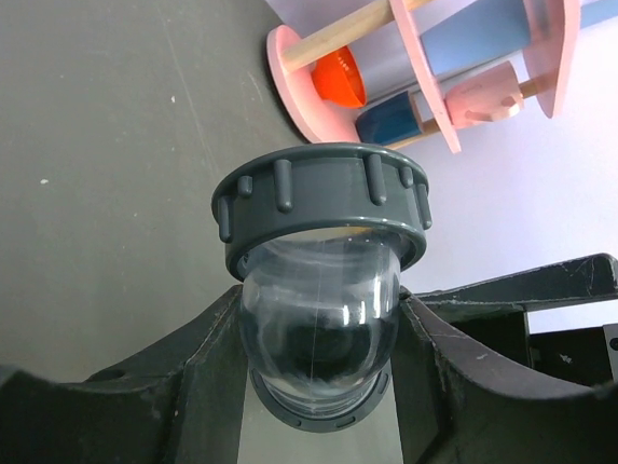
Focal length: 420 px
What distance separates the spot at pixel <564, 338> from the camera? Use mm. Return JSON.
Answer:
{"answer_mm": 217}
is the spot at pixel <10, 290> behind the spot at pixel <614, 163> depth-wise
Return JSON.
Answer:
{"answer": false}
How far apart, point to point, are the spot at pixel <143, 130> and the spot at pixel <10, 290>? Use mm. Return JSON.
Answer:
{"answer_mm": 162}
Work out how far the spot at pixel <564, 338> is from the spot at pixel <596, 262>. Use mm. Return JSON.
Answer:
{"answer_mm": 49}
